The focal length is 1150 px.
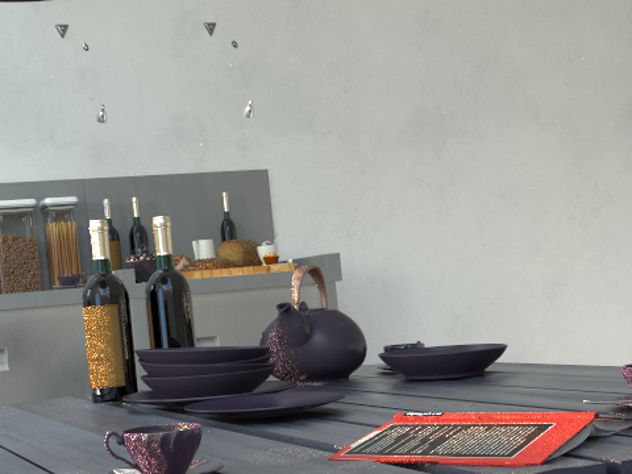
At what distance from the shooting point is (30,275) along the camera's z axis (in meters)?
4.11

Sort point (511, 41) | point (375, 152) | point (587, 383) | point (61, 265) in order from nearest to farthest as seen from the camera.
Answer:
point (587, 383)
point (61, 265)
point (375, 152)
point (511, 41)

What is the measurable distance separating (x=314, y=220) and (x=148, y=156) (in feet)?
2.43

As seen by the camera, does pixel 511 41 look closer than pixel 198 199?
No

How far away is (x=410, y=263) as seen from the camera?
4933mm

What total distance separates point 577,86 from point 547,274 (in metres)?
0.85

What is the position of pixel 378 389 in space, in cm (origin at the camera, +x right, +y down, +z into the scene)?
(10, 26, 202)

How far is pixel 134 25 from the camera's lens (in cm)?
451

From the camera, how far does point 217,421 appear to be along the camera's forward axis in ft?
5.42

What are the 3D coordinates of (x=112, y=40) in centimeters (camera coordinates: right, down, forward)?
(-78, -76, 446)

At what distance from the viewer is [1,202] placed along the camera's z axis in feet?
13.4

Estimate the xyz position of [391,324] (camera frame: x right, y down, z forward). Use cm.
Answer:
(31, 37, 487)

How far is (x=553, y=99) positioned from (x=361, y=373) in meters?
3.17

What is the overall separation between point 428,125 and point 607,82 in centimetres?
94

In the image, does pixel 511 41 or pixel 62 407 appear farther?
pixel 511 41

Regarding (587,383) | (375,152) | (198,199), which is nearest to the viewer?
(587,383)

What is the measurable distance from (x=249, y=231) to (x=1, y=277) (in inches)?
41.2

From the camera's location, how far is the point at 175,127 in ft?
14.9

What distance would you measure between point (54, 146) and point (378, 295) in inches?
58.0

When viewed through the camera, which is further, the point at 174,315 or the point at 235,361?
the point at 174,315

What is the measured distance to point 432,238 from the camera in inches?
196

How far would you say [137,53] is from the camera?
4.50 m

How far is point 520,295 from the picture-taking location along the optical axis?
5.15 metres
